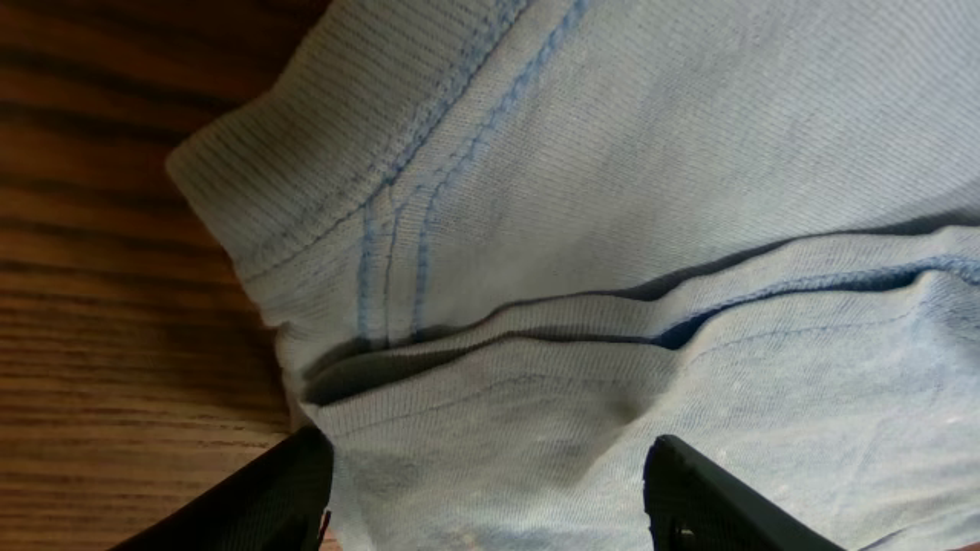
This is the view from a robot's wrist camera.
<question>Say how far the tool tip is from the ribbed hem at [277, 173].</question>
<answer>Roughly 6.2 centimeters.</answer>
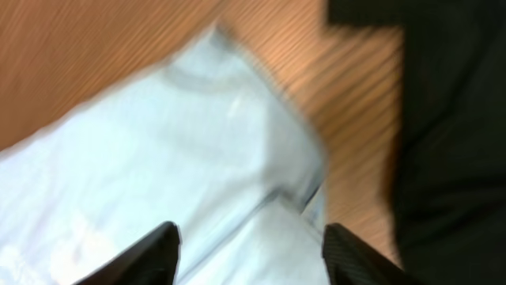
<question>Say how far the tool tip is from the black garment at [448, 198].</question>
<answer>Roughly 17.0 centimeters.</answer>
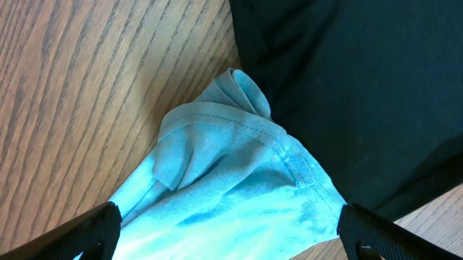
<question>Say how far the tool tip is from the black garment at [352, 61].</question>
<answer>Roughly 14.4 centimeters.</answer>
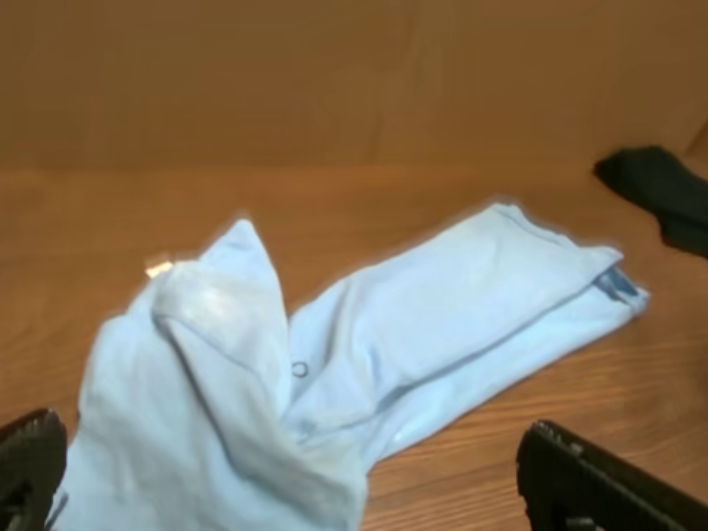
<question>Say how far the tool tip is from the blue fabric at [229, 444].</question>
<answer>Roughly 19.8 centimeters.</answer>
